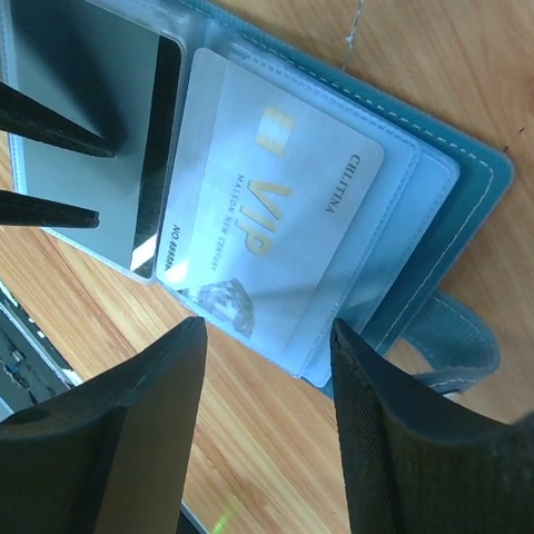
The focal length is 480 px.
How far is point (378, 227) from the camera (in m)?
0.121
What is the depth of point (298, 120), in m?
0.116
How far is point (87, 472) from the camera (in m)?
0.060
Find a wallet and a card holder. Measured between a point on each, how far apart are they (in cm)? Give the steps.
Wallet: at (293, 199), depth: about 12.9 cm
Card holder: at (387, 300), depth: about 13.4 cm
Offset in the image plane: about 3.8 cm
Depth offset = 13.4 - 12.9 = 0.5 cm
Distance = sqrt(offset in the image plane^2 + depth offset^2) = sqrt(3.8^2 + 0.5^2) = 3.8 cm
